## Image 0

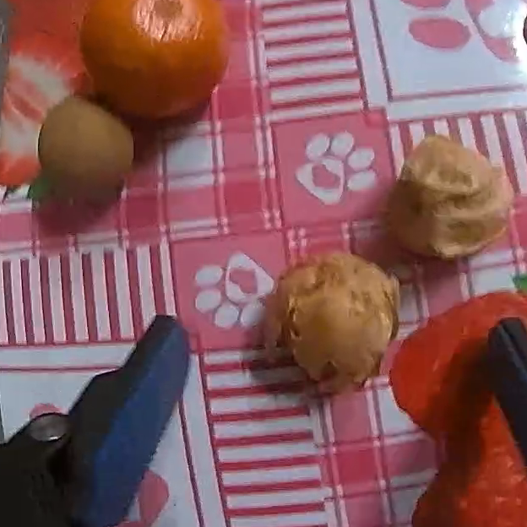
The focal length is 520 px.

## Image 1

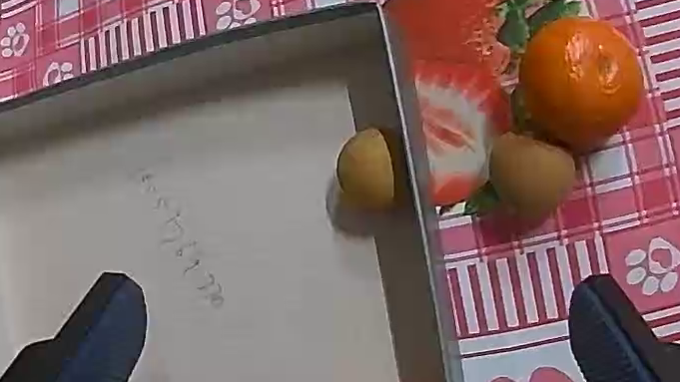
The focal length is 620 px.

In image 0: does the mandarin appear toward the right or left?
left
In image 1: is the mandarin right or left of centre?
right
